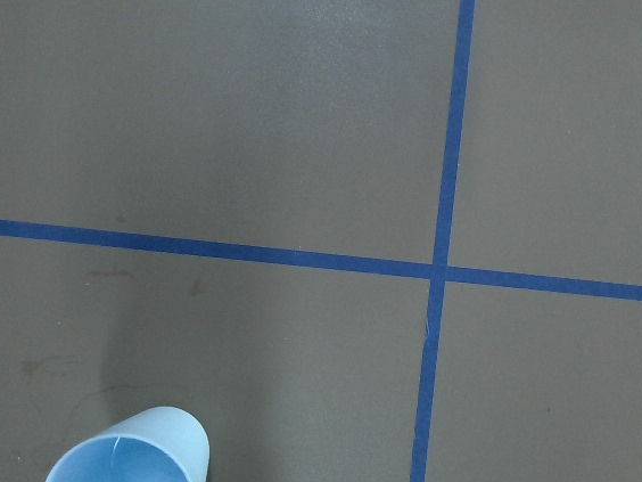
Input: Where along the depth axis is the point at (98, 308), counting from the camera, in m? Round it.
Output: 0.34 meters
Input: Depth reading at the point at (99, 389), in m? Round it.
Output: 0.34 meters
Input: Distance between the point at (627, 192) and the point at (99, 389) please
[m] Round it.
Output: 0.37 meters
Input: Estimate the distance from the camera to the point at (583, 350). [m] Round it.
Output: 0.35 meters
Input: Camera-to-point at (262, 474) range, in m? Round it.
Output: 0.34 meters
Input: Distance from camera to the point at (627, 192): does it exceed 0.7 meters? Write 1 for yes and 0 for no.
Output: 0
Input: Straight-line distance, the point at (559, 198) to the point at (224, 41), in m? Round it.
Output: 0.24 meters
